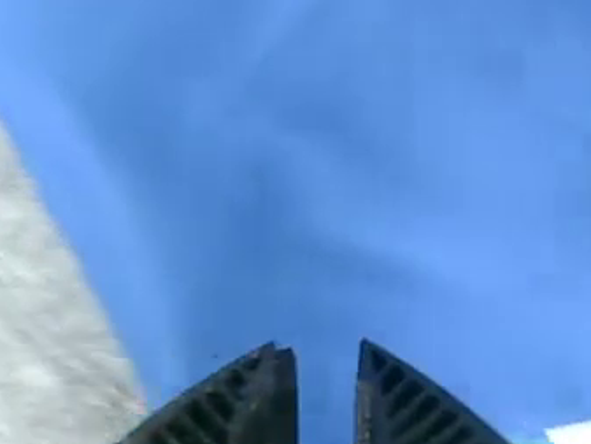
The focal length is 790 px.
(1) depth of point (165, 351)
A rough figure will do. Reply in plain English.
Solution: 24 centimetres, roughly.
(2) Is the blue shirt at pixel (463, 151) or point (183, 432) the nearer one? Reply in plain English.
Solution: Point (183, 432) is nearer the lens.
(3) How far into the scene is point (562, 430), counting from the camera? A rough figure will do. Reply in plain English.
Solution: Depth: 21 centimetres.
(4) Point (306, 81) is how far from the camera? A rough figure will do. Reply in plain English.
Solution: Roughly 21 centimetres.
